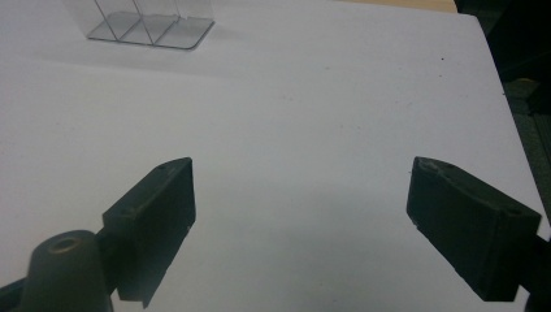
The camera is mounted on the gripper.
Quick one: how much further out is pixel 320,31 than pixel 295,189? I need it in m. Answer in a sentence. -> It's 0.104 m farther away.
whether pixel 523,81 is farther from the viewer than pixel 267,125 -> Yes.
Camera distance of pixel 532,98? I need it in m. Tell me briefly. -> 0.980 m from the camera.
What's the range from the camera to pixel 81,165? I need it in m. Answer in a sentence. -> The depth is 0.192 m.
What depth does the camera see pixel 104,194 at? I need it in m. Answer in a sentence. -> I'd estimate 0.178 m.
